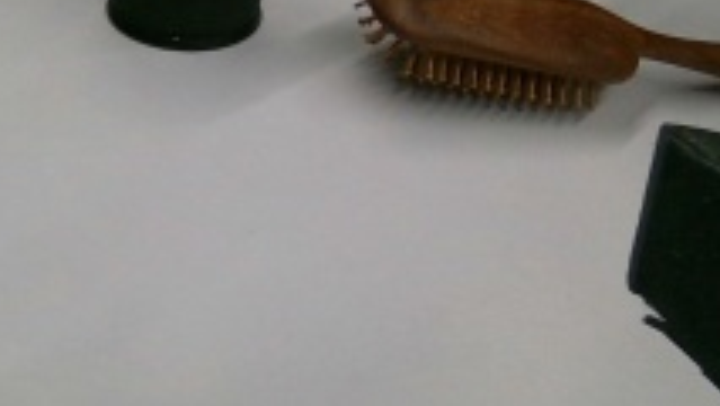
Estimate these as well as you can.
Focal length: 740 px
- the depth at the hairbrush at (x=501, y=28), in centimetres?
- 33.3 cm.
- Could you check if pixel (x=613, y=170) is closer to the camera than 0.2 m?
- No.
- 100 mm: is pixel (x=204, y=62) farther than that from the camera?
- Yes.
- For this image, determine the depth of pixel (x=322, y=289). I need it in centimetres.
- 25.8 cm.
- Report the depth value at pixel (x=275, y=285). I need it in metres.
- 0.254 m.
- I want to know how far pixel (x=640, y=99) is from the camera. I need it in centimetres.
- 39.9 cm.
